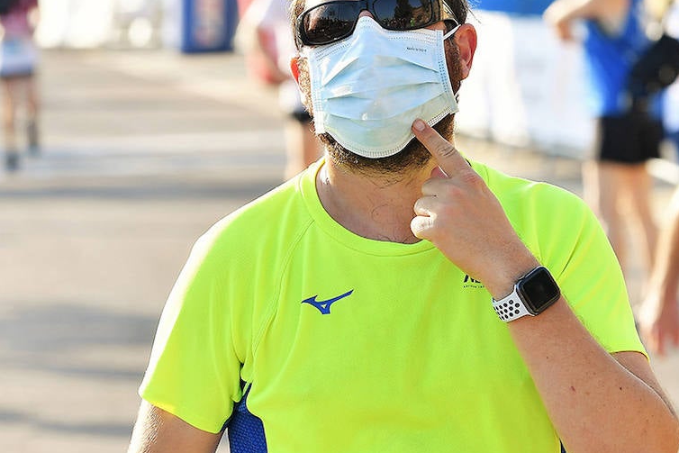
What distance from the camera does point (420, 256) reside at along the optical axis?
240cm

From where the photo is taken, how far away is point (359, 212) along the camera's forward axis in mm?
2463

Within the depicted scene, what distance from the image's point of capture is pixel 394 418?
93.3 inches

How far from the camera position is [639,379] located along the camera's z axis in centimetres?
236

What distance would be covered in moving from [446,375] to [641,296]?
8.15 m

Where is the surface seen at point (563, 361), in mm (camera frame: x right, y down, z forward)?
(298, 180, 2281)

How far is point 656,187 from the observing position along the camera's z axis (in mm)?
15013

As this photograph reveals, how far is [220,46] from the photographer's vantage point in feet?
94.3

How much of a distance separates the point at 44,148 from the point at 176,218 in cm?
623

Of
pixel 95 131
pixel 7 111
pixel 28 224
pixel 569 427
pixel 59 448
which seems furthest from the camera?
pixel 95 131

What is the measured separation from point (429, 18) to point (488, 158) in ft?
50.4

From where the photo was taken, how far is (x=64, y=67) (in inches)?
1485

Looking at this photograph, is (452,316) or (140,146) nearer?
(452,316)

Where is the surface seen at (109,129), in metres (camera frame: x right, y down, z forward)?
(-3.01, -1.27, 22.43)

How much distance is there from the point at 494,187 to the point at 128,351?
6954 millimetres

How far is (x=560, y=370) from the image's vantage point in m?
2.28

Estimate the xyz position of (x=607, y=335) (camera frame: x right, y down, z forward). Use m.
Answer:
(0.38, 0.15, 2.41)

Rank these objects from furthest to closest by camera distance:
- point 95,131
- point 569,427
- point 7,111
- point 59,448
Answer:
point 95,131 → point 7,111 → point 59,448 → point 569,427

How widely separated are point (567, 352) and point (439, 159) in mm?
314

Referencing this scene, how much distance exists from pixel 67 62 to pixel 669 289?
3636cm

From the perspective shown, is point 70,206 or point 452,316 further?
point 70,206

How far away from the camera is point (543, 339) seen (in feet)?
7.47

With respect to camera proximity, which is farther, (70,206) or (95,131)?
(95,131)
